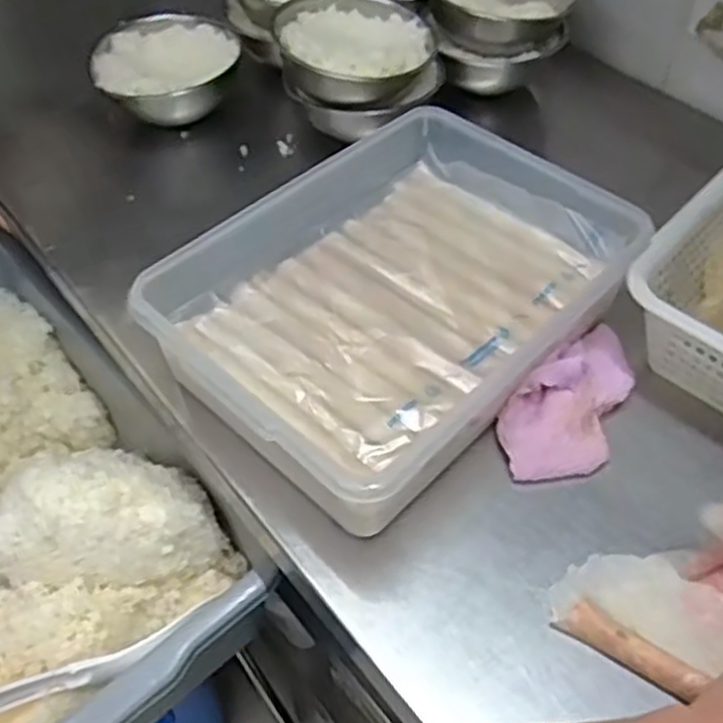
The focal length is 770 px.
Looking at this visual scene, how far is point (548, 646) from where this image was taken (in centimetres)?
50.9

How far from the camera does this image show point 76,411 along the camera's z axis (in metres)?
0.857

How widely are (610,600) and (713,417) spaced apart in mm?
201

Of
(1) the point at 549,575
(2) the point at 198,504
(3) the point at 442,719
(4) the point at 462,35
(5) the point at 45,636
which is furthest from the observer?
(4) the point at 462,35

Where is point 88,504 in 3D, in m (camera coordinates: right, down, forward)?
(-0.223, 0.117, 0.625)

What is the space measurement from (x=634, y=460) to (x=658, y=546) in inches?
2.83

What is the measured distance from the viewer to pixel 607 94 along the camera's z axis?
0.937 m

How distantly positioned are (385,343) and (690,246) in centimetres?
26.6

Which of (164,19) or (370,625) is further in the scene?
(164,19)

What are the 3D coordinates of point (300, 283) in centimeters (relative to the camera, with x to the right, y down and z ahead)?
(-5.2, -6.7, 65.5)

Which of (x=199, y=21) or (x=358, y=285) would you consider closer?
(x=358, y=285)

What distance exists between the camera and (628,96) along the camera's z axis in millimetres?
926

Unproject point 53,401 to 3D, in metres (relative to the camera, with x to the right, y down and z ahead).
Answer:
(-0.344, 0.045, 0.854)

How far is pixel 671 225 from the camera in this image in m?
0.613

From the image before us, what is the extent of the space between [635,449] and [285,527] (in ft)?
0.920

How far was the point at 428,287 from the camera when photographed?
0.654m

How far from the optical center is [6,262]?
0.904m

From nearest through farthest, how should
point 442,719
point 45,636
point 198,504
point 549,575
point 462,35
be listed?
point 442,719, point 549,575, point 45,636, point 198,504, point 462,35

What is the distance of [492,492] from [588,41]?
643 mm

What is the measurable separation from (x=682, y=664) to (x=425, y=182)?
467mm

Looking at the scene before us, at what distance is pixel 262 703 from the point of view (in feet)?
4.069

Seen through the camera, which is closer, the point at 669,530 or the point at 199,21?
the point at 669,530

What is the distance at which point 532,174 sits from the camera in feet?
2.237
